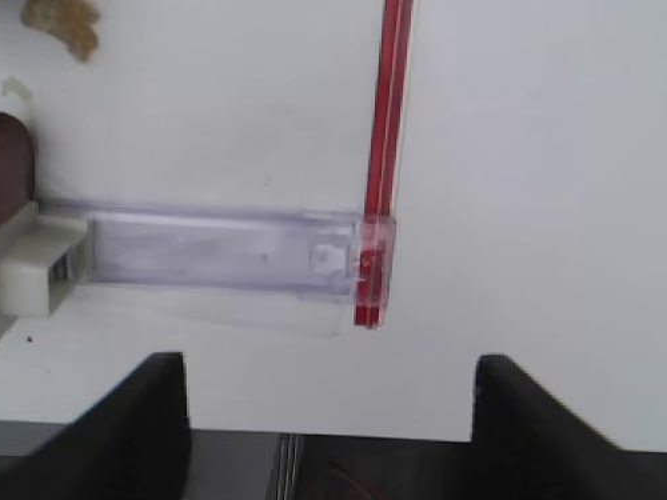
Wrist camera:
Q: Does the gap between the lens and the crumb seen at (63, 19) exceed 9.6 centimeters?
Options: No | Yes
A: Yes
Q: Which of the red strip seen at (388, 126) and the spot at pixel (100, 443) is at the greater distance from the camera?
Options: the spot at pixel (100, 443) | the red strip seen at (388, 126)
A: the red strip seen at (388, 126)
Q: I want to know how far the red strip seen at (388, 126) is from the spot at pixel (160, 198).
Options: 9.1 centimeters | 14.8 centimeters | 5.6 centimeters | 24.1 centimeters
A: 9.1 centimeters
